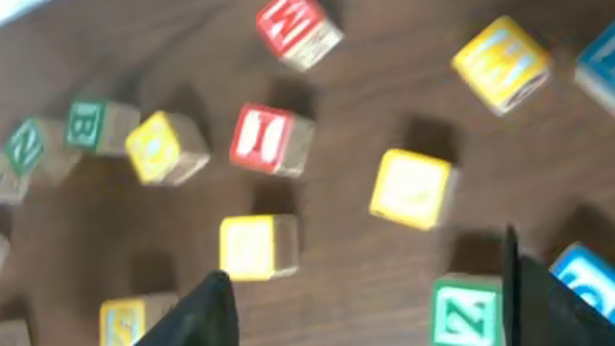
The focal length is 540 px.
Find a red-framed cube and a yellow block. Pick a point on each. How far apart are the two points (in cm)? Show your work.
Red-framed cube: at (275, 132), depth ≈ 27.7 cm
Yellow block: at (246, 233), depth ≈ 27.3 cm
Gap in the image plane ≈ 5.3 cm
Depth gap = 27.7 - 27.3 = 0.4 cm
Total distance = √(gap in the image plane² + depth gap²) = √(5.3² + 0.4²) = 5.3 cm
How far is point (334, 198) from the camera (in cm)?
29.2
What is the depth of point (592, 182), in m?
0.249
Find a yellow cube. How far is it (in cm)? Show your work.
Location: (501, 64)
Edge pixels: (476, 90), (530, 39)
Span in the image = √((530 - 476)² + (90 - 39)²) = 74 px
Physical span ≈ 3.3 cm
Depth = focal length × physical span / span in the image = 540 × 3.3 / 74 = 24.1 cm
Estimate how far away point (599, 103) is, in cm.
25.4
